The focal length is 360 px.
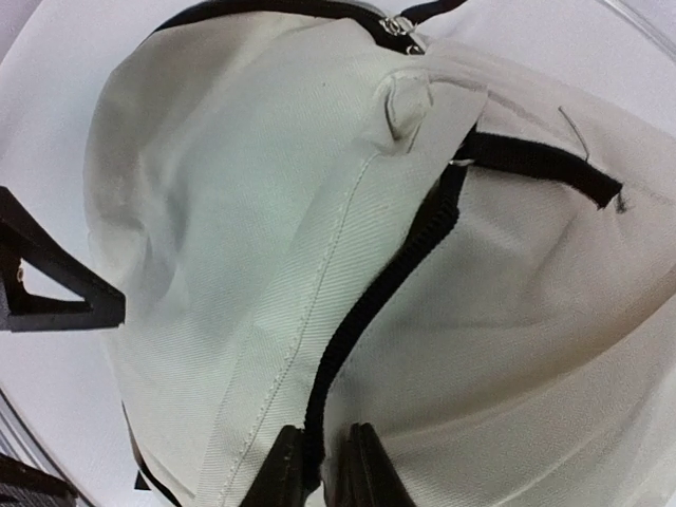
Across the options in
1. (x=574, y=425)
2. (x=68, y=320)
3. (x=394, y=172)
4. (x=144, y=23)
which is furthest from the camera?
(x=144, y=23)

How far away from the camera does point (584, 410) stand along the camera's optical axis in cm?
16.8

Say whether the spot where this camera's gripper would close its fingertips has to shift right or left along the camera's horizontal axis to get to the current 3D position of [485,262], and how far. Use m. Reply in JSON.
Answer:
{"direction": "right", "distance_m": 0.082}

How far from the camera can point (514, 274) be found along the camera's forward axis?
0.186 meters

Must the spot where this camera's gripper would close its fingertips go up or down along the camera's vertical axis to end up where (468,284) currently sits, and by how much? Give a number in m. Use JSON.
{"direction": "up", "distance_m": 0.035}

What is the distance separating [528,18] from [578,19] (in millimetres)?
53

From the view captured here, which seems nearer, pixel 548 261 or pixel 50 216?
pixel 548 261

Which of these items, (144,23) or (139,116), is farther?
(144,23)

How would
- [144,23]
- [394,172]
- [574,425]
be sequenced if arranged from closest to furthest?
1. [394,172]
2. [574,425]
3. [144,23]

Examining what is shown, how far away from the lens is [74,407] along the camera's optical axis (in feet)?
0.906

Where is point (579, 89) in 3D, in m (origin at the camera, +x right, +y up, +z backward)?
(0.194, 0.129, -0.218)

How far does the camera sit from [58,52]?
1.004 ft

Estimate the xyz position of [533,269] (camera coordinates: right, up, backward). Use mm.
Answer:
(117, -9, -188)

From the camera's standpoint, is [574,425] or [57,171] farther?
[57,171]

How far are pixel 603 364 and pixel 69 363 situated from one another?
435mm

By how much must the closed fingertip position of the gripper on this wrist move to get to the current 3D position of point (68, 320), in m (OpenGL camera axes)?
(-0.113, 0.023, -0.031)

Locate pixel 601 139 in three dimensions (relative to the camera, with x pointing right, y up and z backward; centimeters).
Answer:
(19.3, 8.2, -20.1)

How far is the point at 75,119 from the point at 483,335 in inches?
15.78

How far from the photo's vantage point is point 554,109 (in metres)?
0.206

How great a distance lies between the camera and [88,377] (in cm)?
27.3

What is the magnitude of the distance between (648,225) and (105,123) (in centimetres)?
35.9

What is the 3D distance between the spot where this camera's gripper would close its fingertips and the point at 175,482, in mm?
131

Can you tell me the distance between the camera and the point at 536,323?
184 millimetres

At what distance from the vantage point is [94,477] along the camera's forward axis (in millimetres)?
271

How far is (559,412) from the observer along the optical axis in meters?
0.168

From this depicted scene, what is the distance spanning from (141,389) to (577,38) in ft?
1.321

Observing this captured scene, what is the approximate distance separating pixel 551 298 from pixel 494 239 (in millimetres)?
52
